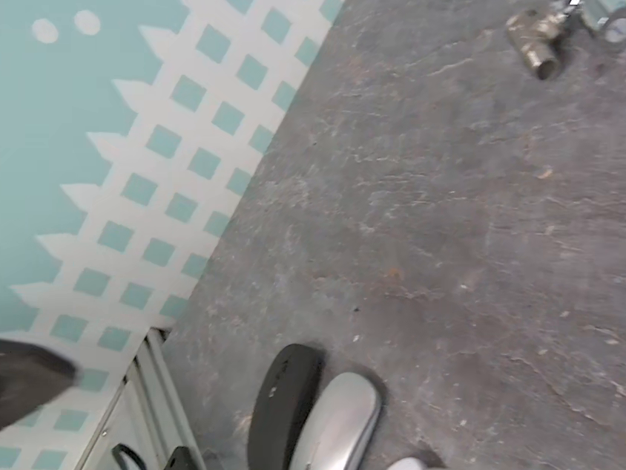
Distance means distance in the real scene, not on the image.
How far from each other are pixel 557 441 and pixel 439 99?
282 millimetres

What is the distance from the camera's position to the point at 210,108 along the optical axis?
66.5 cm

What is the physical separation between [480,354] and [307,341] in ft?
0.62

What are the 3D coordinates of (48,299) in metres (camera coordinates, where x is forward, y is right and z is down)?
(0.665, -0.290, 0.075)

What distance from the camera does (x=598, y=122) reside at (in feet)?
0.96

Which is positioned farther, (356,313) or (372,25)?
(372,25)

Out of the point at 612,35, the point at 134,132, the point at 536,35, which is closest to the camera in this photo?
the point at 612,35

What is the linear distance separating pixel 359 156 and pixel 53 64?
319 mm

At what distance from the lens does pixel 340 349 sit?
0.41 meters

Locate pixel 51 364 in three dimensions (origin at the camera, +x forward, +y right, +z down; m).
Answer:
(0.167, -0.073, 0.037)

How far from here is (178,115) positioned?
0.65 m

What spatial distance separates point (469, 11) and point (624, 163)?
0.729ft

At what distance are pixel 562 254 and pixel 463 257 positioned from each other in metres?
0.08

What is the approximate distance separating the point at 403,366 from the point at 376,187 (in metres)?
0.16

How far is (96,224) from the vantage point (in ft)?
2.16

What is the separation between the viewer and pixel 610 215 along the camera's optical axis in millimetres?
264

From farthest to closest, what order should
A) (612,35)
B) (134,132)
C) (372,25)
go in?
(134,132), (372,25), (612,35)

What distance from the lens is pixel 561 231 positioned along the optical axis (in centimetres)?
28.6

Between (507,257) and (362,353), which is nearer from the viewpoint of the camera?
(507,257)

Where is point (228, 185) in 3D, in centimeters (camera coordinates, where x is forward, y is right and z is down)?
(70.2, -9.9, -5.5)

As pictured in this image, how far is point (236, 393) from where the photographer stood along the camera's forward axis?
1.674ft

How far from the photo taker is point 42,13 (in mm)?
579

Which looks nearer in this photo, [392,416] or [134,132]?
[392,416]
